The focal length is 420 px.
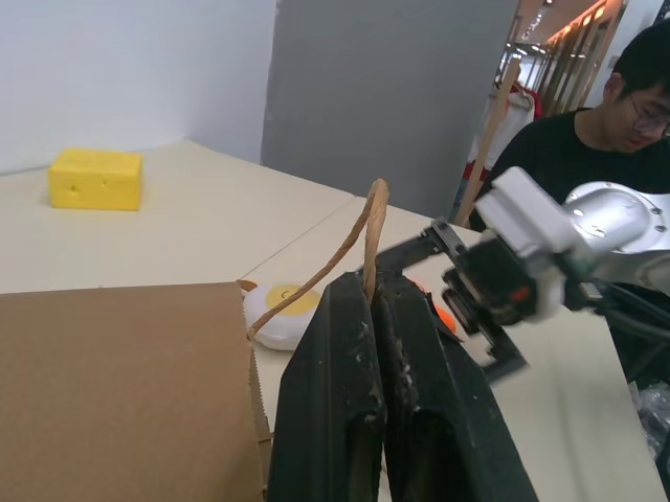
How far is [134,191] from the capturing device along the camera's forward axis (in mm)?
499

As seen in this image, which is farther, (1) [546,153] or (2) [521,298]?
(1) [546,153]

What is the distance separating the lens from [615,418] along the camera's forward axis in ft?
1.160

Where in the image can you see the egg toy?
(276, 332)

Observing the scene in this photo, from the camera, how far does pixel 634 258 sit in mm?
249

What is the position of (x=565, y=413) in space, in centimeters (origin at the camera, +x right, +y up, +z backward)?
(19.7, -13.8, -34.9)

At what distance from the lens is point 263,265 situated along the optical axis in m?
0.457

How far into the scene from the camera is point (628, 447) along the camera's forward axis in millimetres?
329

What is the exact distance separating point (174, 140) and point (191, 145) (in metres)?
0.031

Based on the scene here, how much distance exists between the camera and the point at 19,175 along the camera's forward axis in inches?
21.17

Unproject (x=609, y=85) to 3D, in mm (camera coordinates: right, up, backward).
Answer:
(566, 348, -839)

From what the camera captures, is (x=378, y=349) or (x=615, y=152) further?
(x=615, y=152)

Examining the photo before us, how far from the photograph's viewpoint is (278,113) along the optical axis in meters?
0.961

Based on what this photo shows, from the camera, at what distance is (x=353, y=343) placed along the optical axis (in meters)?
0.064

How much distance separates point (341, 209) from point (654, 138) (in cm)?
67.2

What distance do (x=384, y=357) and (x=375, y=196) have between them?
39 millimetres

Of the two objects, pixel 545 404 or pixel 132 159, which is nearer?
pixel 545 404
